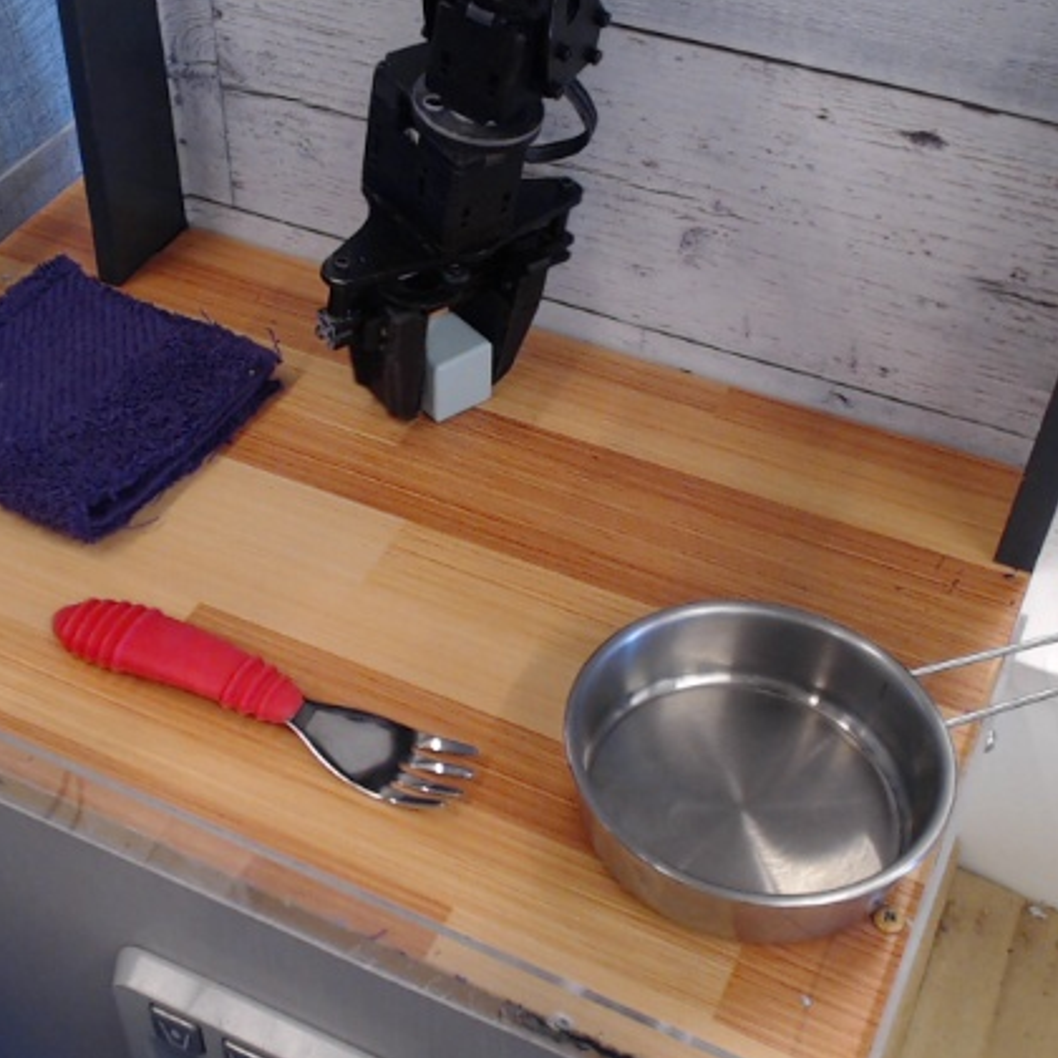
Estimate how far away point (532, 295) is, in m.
0.52
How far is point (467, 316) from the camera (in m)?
0.55
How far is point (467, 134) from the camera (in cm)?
44.6
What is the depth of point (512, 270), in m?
0.51
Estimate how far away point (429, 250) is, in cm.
48.0
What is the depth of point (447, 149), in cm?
45.6
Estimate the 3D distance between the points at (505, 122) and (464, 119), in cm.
1.3
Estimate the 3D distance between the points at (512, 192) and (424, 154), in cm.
3.1
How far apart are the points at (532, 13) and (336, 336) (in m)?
0.11
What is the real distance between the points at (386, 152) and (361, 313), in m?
0.05
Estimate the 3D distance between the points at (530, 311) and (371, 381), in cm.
5.9
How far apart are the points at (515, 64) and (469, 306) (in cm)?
12.2
